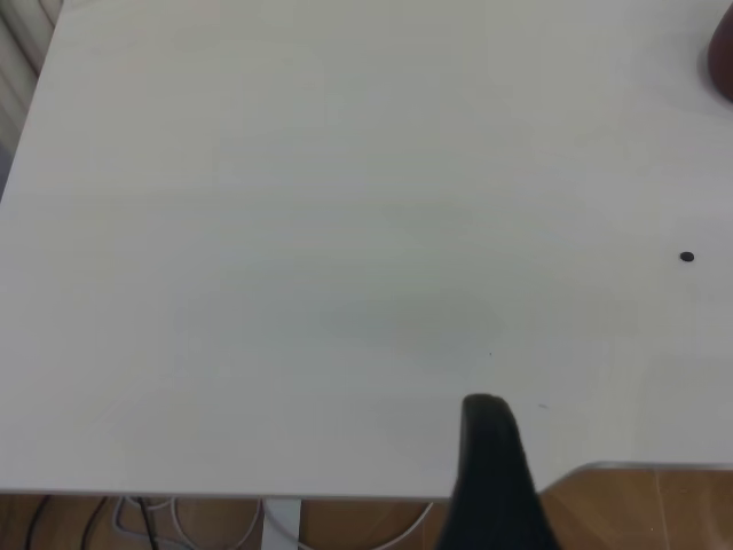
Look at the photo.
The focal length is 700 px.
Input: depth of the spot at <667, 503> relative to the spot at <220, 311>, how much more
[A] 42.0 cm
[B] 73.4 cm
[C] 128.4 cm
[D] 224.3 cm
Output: [B] 73.4 cm
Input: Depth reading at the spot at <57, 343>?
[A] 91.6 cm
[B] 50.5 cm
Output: [B] 50.5 cm
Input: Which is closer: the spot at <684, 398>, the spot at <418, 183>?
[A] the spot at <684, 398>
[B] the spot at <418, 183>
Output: [A] the spot at <684, 398>
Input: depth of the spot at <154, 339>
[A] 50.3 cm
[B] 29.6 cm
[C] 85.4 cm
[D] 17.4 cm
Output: [A] 50.3 cm
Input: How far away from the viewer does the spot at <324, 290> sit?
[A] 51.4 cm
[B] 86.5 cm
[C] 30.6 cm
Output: [A] 51.4 cm
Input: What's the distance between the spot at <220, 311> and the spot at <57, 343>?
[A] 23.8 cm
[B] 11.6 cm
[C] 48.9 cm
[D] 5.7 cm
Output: [B] 11.6 cm
